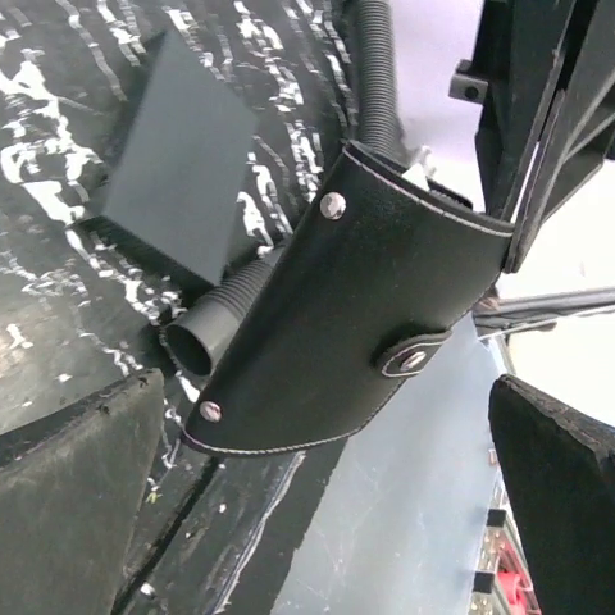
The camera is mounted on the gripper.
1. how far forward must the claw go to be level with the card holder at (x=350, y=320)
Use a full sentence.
The approach depth from the fingertips to the card holder at (x=350, y=320) is about 0.9 in.
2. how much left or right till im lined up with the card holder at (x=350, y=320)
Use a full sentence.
The TCP must translate sideways to align with the card holder at (x=350, y=320), by 0.3 in to the right.
